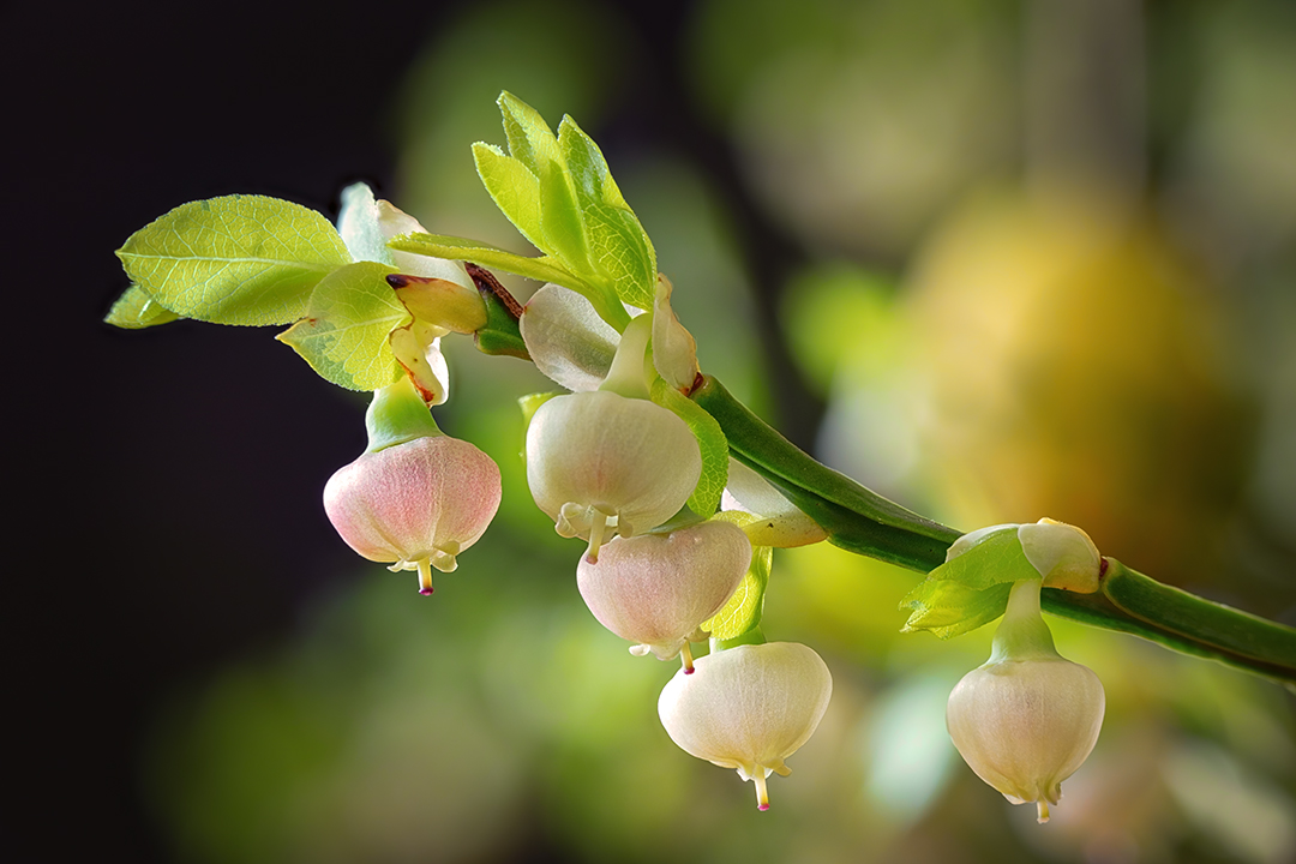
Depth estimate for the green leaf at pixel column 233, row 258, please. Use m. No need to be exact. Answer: ~0.06m
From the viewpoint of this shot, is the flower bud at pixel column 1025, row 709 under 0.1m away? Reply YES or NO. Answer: YES
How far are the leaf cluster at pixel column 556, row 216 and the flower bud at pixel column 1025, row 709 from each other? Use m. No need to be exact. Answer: ~0.02m
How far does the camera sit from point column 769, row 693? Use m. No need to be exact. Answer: ~0.06m
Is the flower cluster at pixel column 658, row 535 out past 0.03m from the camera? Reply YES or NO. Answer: YES
